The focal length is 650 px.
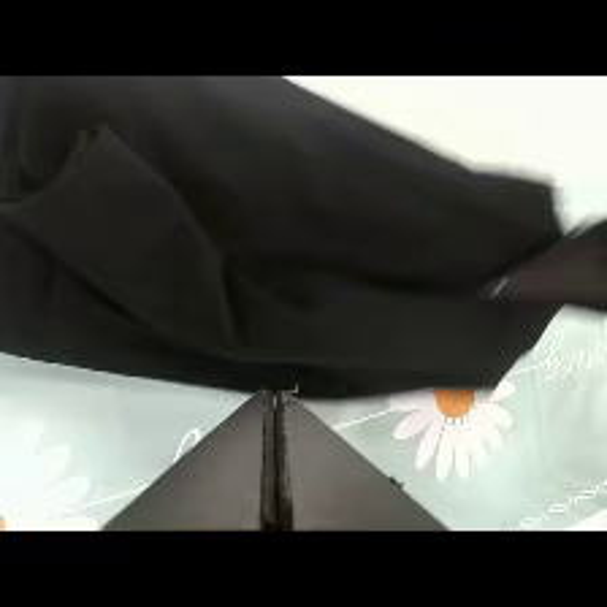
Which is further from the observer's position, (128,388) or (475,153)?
(475,153)

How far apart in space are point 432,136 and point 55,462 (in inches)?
12.22

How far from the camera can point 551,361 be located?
0.494m

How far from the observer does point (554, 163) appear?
0.502m

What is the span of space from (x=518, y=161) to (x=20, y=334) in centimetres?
36.7

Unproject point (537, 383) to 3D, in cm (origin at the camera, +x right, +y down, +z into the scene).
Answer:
(19.0, 5.2, 48.6)

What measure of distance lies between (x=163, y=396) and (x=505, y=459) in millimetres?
261

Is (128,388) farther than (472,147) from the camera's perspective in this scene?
No

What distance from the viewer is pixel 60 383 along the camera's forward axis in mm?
314

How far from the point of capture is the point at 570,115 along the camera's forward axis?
1.681 feet

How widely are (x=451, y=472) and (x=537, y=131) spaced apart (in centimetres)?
26.4

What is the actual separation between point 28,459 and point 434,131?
1.060ft

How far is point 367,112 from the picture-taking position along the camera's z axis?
41.1 centimetres

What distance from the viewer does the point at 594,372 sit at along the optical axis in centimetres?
52.0

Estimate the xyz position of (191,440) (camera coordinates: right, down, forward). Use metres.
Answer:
(-0.049, 0.067, 0.347)

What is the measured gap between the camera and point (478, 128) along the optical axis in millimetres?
461

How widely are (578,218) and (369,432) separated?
0.258 metres

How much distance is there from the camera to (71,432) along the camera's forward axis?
0.316 m

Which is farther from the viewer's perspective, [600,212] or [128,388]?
[600,212]

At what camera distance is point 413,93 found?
0.432m

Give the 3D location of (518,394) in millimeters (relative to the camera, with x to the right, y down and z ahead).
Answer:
(172, 59, 475)
